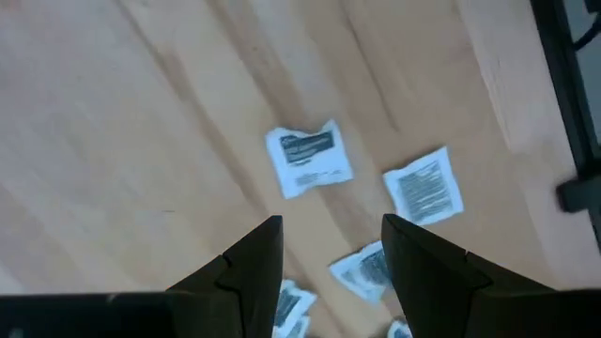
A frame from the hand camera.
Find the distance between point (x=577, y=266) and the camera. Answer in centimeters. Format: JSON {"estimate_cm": 25.6}
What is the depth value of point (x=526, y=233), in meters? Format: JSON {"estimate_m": 0.243}
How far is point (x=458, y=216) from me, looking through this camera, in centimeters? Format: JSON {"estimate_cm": 23.4}
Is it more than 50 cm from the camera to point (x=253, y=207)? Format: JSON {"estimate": false}
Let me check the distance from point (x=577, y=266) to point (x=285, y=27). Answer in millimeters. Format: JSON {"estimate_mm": 306}
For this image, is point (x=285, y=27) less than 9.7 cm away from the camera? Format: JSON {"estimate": false}
